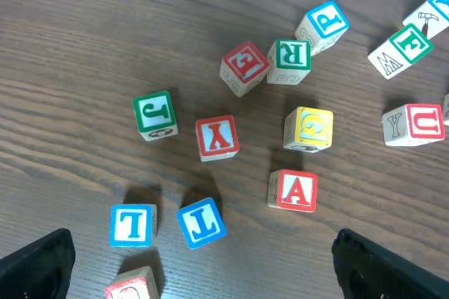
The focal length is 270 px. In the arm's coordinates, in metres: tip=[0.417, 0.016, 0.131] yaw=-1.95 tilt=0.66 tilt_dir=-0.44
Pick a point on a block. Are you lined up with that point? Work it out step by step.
Block: at (202, 225)
Where the gripper would land, going straight down: (193, 224)
Error right in the picture ≈ 0.007 m
Error up in the picture ≈ -0.001 m
Picture right, in the arm's axes = (cos(yaw), sin(yaw)) = (cos(-1.95), sin(-1.95)) = (-0.370, -0.929)
Picture up, in the arm's axes = (-sin(yaw), cos(yaw)) = (0.929, -0.370)
Move = error right × picture right + error up × picture up = 0.007 × (-0.370, -0.929) + (-0.001) × (0.929, -0.370) = (-0.004, -0.006) m
Goal = tip + move = (0.417, 0.016) + (-0.004, -0.006) = (0.413, 0.010) m
Length of the move = √((-0.004)² + (-0.006)²) = 0.007 m
Lined up (within 0.02 m)? 0.007 < 0.02, so yes
